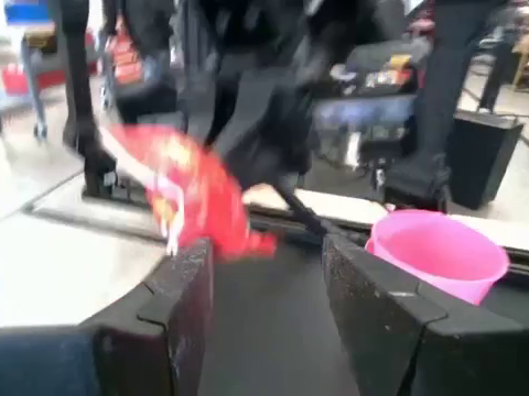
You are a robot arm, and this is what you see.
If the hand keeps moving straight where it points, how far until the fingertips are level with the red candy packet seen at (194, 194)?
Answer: 3.2cm
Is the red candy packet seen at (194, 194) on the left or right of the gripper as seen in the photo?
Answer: left
